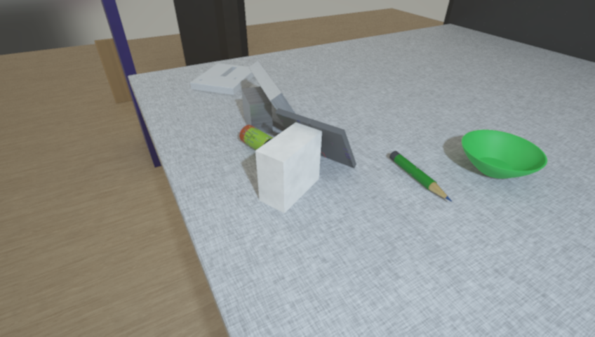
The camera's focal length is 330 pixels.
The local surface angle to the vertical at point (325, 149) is 33 degrees.
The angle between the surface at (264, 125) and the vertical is 0 degrees.
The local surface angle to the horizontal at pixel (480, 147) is 45 degrees.
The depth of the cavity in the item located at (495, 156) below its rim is 1.4 inches.
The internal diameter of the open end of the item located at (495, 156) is 4.5 inches.
